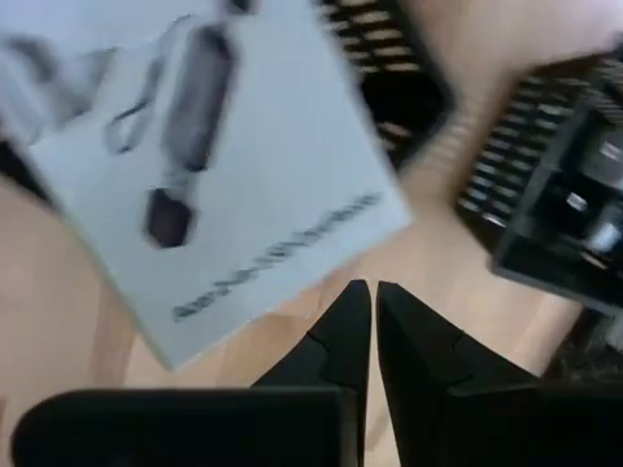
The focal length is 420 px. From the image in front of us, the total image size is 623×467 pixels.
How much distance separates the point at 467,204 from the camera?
220mm

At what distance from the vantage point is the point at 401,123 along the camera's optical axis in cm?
12.8

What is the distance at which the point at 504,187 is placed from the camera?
19.7 centimetres

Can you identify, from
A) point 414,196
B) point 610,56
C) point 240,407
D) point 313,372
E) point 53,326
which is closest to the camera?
point 240,407

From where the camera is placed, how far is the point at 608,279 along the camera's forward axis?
265 millimetres

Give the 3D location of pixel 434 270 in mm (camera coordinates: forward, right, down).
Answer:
(248, 73, 22)

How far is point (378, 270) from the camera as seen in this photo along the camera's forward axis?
9.19 inches

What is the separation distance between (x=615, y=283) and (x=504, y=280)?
0.072 m

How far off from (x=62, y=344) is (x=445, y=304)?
20.6cm

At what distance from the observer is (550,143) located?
0.178 metres

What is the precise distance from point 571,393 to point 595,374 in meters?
0.368

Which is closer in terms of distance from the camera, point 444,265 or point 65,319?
point 65,319

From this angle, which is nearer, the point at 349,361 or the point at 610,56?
the point at 349,361

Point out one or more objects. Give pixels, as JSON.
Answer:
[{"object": "white printed card", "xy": [187, 169]}]

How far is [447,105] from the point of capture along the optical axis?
0.384ft

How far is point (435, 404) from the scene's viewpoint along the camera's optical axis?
6.2cm

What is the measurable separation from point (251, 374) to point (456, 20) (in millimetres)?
205

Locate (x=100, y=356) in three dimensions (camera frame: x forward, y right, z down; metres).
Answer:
(0.199, -0.096, 0.056)
